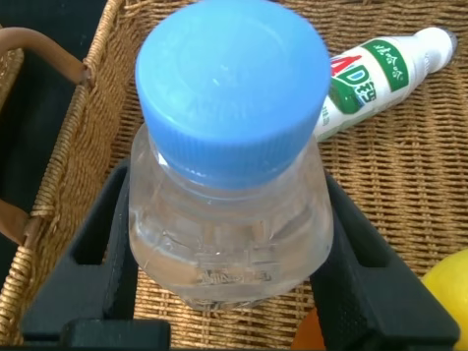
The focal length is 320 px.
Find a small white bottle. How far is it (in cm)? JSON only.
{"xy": [374, 73], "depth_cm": 21.2}
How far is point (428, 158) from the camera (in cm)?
23.7
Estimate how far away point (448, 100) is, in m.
0.256
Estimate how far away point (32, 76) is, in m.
0.306
